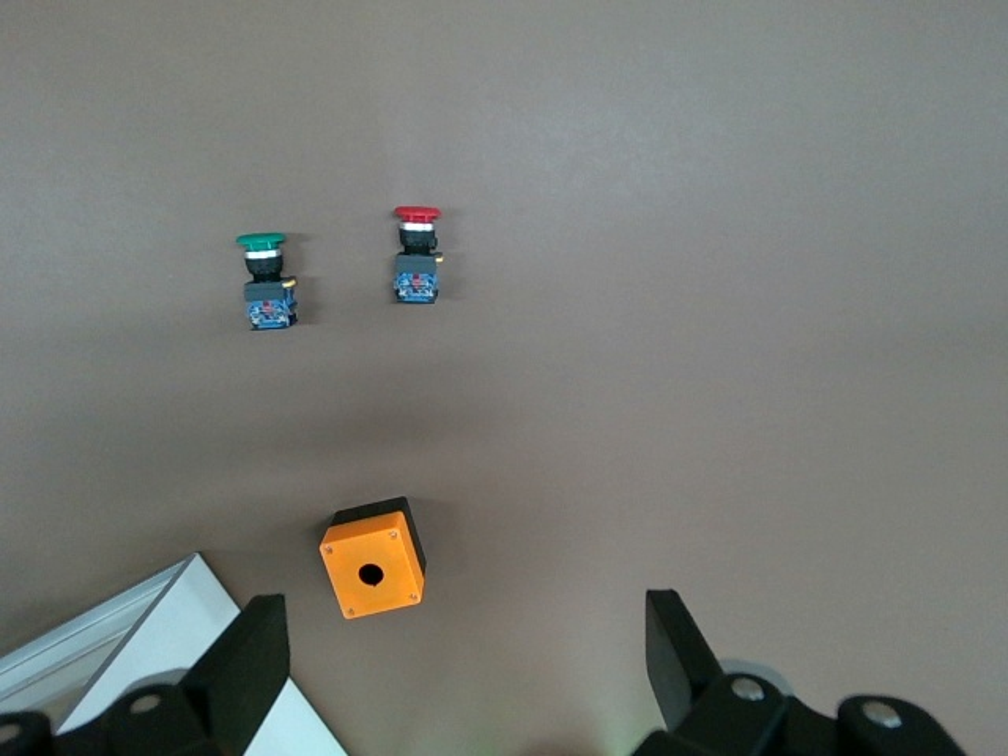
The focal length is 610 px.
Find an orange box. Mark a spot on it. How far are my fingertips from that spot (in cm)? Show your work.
Where the fingertips would meet: pixel (467, 602), depth ~ 16.4 cm
Orange box: pixel (372, 555), depth ~ 53.0 cm
Ahead = object depth - fingertip depth = 53.0 - 16.4 = 36.6 cm
Right of the fingertips ~ -10.7 cm
Down from the fingertips ~ 9.3 cm
Total distance = sqrt(ahead**2 + right**2 + down**2) = sqrt(36.6**2 + (-10.7)**2 + 9.3**2) = 39.2 cm
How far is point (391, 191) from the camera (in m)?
0.51
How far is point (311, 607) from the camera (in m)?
0.61
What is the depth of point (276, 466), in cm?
57.1
